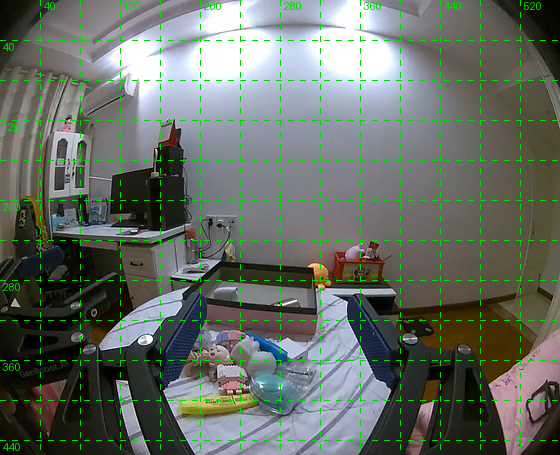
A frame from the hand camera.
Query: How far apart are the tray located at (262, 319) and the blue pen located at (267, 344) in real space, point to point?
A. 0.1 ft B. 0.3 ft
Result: B
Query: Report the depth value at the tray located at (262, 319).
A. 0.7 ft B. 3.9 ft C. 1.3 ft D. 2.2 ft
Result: C
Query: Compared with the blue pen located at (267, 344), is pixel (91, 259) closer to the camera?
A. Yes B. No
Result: B
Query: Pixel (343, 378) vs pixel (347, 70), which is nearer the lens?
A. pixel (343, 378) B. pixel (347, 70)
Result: A
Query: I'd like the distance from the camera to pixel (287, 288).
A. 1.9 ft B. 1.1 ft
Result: A
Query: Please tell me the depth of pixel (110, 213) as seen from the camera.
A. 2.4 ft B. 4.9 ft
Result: B
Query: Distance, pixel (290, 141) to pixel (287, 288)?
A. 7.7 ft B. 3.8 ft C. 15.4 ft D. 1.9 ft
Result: B
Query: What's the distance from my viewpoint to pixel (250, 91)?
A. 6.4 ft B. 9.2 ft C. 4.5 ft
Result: C
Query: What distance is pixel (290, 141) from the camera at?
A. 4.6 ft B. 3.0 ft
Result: A
